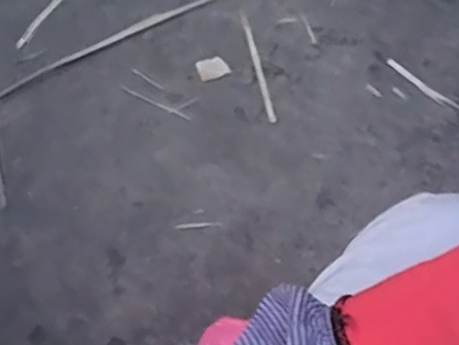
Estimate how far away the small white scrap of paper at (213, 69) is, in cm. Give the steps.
Endpoints: (197, 74), (228, 65)
True size: about 4.9 cm
Size in pixels = sqrt((228 - 197)^2 + (74 - 65)^2) = 32 px
Focal length: about 690 px
Depth = focal length * true size / size in pixels = 690 * 4.9 / 32 = 105.7 cm
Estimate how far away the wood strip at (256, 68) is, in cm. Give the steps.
Endpoints: (242, 13), (273, 124)
True size: about 17.4 cm
Size in pixels = sqrt((273 - 242)^2 + (124 - 13)^2) = 115 px
Depth = focal length * true size / size in pixels = 690 * 17.4 / 115 = 104.4 cm
